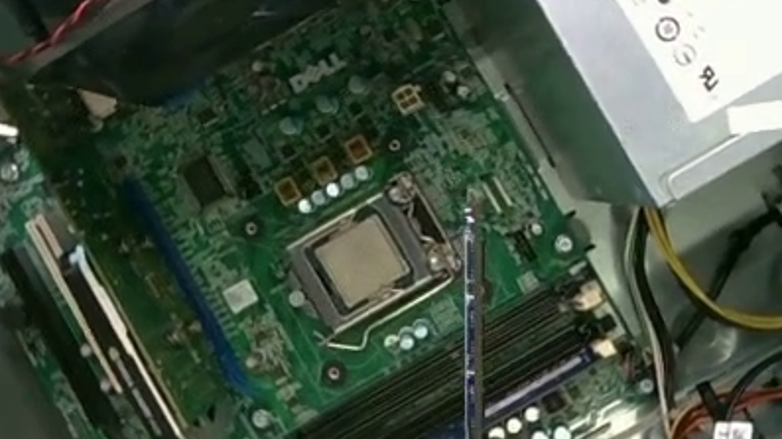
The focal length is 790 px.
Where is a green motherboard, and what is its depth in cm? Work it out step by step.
Position in the image: (262, 223)
Opposite edges: (38, 372), (528, 156)
Apparent size = sqrt((528 - 38)^2 + (372 - 156)^2) = 535 px
Actual size: about 24.3 cm
Distance = focal length * actual size / apparent size = 790 * 24.3 / 535 = 35.9 cm
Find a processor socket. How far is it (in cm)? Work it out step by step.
Position in the image: (373, 262)
Opposite edges: (306, 295), (438, 220)
Apparent size = sqrt((438 - 306)^2 + (295 - 220)^2) = 152 px
Actual size: about 6.7 cm
Distance = focal length * actual size / apparent size = 790 * 6.7 / 152 = 34.8 cm
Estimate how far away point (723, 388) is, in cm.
34.6
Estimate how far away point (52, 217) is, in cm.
34.3
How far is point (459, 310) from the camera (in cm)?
34.9
